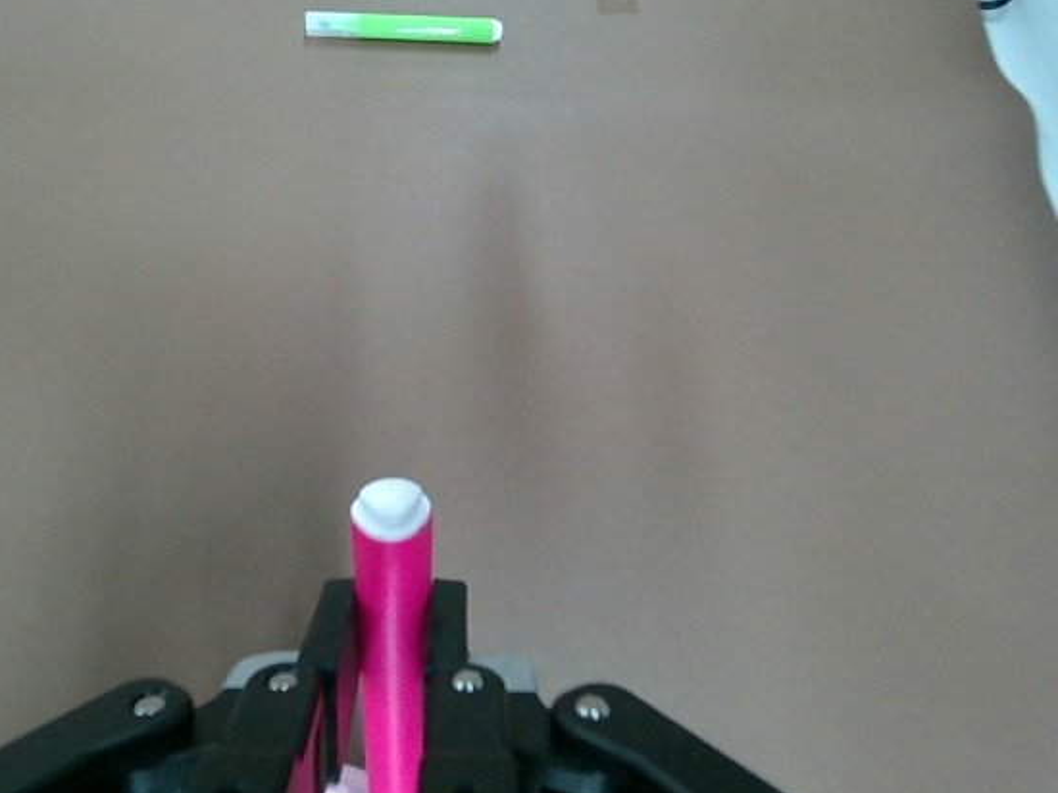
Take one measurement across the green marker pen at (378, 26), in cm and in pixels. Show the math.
Real size ≈ 13.3 cm
Edges: (306, 23), (500, 31)
Apparent size = sqrt((500 - 306)^2 + (31 - 23)^2) = 194 px
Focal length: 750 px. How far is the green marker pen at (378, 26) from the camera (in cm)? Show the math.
Distance from the camera = focal length * real size / apparent size = 750 * 13.3 / 194 = 51.4 cm
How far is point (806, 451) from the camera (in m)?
0.41
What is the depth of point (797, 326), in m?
0.45
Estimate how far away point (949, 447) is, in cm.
42.2
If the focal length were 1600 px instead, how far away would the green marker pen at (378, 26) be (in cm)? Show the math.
Distance from the camera = focal length * real size / apparent size = 1600 * 13.3 / 194 = 109.7 cm
